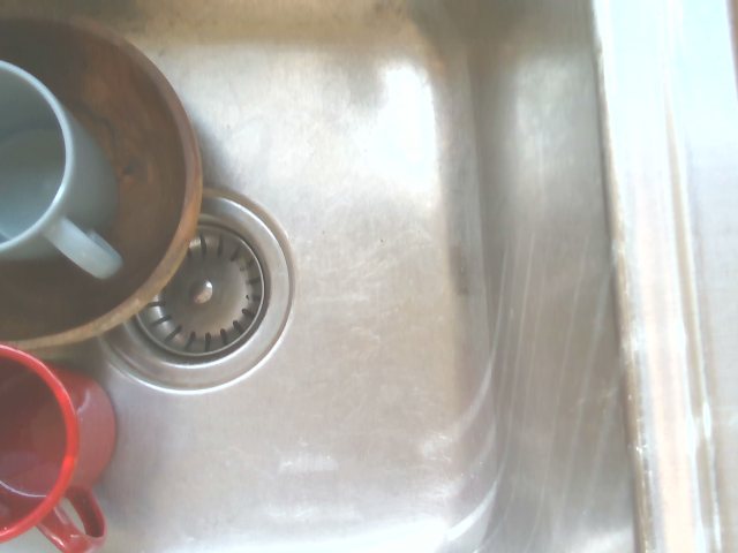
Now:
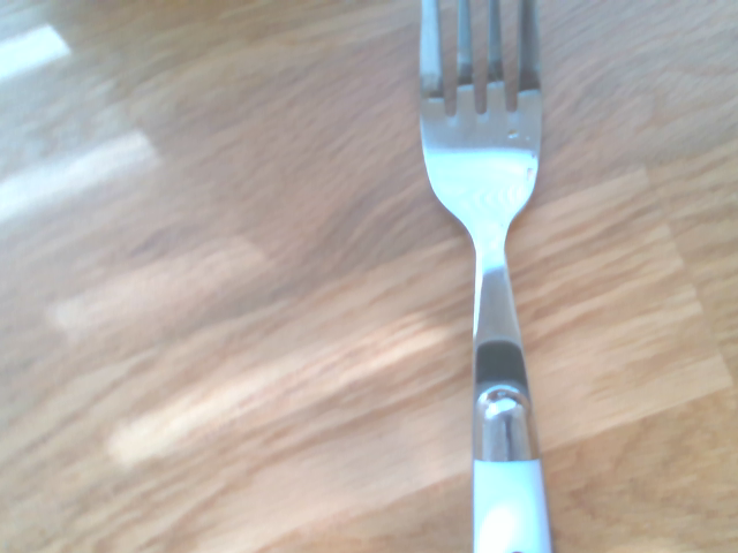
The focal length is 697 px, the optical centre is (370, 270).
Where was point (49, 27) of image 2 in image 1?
out of view
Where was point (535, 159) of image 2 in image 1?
out of view
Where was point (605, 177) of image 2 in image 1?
out of view
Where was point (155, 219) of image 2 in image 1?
out of view
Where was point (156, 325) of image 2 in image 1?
out of view
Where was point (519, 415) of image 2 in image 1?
out of view
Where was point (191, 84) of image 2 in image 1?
out of view
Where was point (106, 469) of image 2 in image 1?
out of view
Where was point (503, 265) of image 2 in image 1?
out of view
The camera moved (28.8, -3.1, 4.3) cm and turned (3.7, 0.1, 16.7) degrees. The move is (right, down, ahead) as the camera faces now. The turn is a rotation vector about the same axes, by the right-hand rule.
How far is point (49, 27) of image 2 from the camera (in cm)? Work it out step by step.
In image 1: out of view, so can't triangulate
Estimated depth ≈ 16.1 cm
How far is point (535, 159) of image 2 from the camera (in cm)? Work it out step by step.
In image 1: out of view, so can't triangulate
Estimated depth ≈ 15.0 cm
